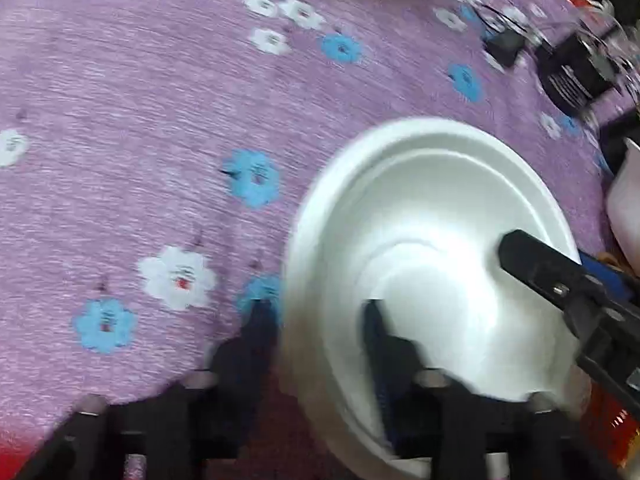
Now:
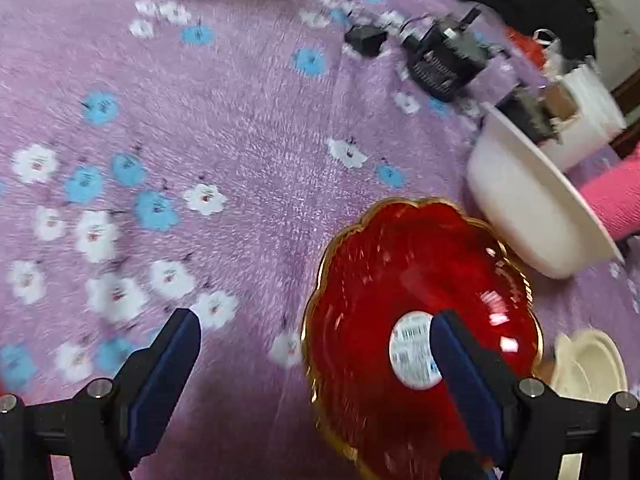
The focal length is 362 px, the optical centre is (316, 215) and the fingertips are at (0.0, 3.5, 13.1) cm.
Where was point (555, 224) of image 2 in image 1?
out of view
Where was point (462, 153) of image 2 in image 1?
[597, 180]
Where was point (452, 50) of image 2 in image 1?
[596, 72]
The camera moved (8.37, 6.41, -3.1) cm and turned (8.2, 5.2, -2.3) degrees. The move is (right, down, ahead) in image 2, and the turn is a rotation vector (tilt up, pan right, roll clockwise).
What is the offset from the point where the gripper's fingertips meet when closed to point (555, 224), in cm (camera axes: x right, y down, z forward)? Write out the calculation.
Match in image 1: out of view, so can't triangulate
Depth by eye ≈ 17.2 cm
Right of the camera ≈ 13.6 cm
Down from the camera ≈ 0.5 cm
From the fingertips = (right, down, depth) - fingertips = (13.6, 0.5, 17.2) - (0.0, 3.5, 13.1) = (13.6, -3.0, 4.1) cm
Between the fingers? no
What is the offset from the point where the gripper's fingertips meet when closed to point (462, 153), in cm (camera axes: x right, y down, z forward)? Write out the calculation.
Match in image 1: (597, 180)
Lens distortion: large, but it mostly cancels out here
Without the rotation = (597, 180) rotated by (-8.2, -5.2, 2.3) degrees = (547, 242)
Parallax in y = 242 - 153 = 89 px
Pixels from centre = 242 - 215 = 27 px
Depth = (focal length × move down - pixels from centre × move ahead) / parallax = (362 × 6.41 - 27 × (-3.1)) / 89 = (2320.42 - (-83.7)) / 89 = 2404.12 / 89 = 27.0 cm
Right of the camera ≈ 11.8 cm
Down from the camera ≈ -5.0 cm
From the fingertips = (right, down, depth) - fingertips = (11.8, -5.0, 27.0) - (0.0, 3.5, 13.1) = (11.8, -8.5, 13.9) cm
Between the fingers? no
